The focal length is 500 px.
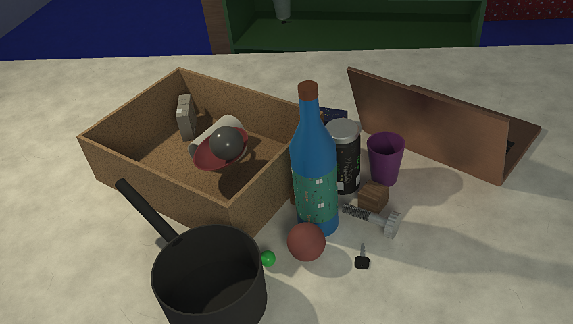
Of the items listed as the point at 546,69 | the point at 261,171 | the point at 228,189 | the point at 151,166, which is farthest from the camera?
the point at 546,69

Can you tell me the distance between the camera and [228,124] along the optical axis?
3.527ft

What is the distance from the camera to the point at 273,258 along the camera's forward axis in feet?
2.79

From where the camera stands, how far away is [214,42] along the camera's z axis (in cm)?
258.9

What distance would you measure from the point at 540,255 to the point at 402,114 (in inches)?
13.65

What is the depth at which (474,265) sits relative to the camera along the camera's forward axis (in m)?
0.83

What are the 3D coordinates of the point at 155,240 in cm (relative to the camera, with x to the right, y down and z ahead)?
(-24.5, 14.8, 93.5)

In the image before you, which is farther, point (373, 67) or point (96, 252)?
point (373, 67)

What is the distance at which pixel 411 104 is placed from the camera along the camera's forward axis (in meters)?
0.93

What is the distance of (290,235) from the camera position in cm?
84.3

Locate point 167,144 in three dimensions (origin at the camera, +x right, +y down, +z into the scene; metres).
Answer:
(-0.275, -0.041, 1.150)

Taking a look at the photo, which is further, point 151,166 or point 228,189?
point 151,166

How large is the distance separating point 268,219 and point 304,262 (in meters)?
0.12

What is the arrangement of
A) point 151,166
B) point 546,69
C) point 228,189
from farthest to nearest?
1. point 546,69
2. point 151,166
3. point 228,189

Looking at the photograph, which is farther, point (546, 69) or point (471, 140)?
point (546, 69)

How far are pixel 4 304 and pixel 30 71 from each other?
0.86 meters

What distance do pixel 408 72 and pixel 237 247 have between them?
2.313 feet

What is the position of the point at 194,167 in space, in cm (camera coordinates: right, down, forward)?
(-20.0, 1.1, 108.0)

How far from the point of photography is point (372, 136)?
0.96m

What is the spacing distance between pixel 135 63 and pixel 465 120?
3.237ft

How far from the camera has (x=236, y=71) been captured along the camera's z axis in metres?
1.38

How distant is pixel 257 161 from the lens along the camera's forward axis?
3.523 ft

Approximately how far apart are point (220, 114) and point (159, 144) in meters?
0.16
